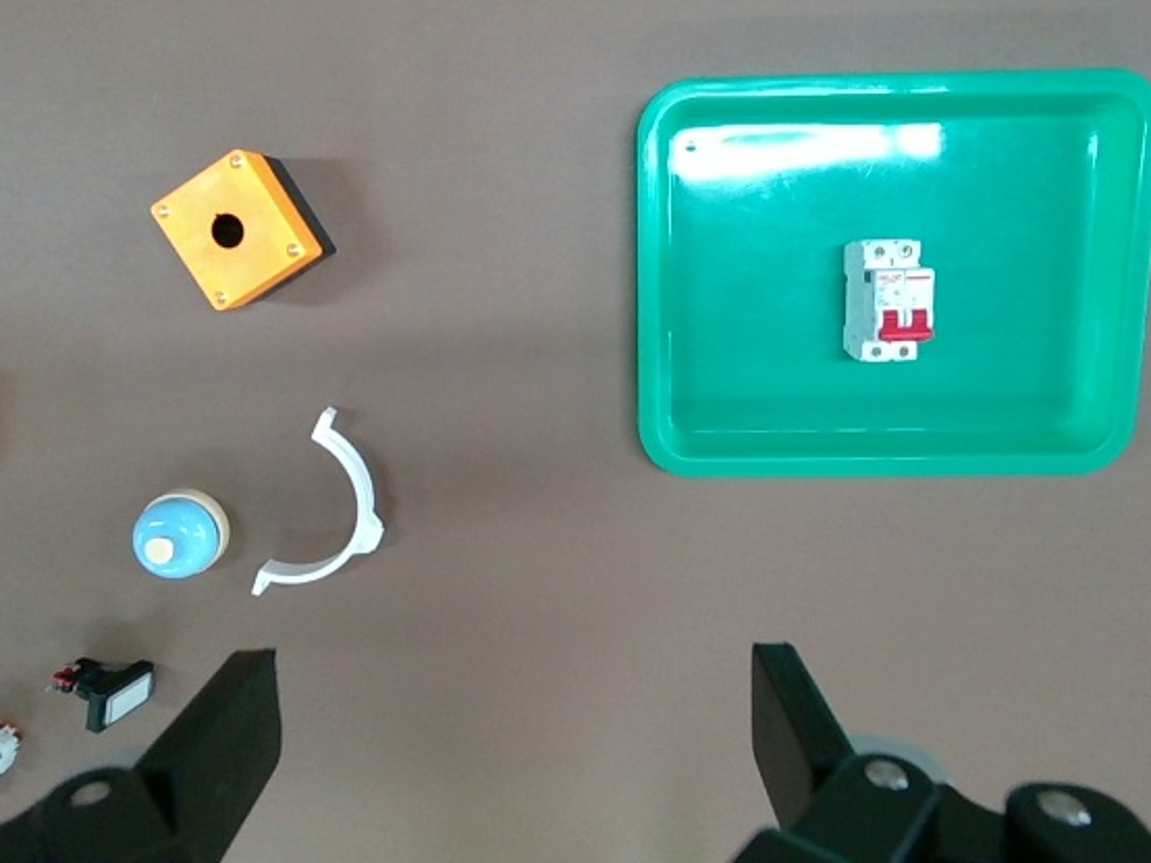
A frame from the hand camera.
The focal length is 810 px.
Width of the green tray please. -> roughly 0.335 metres
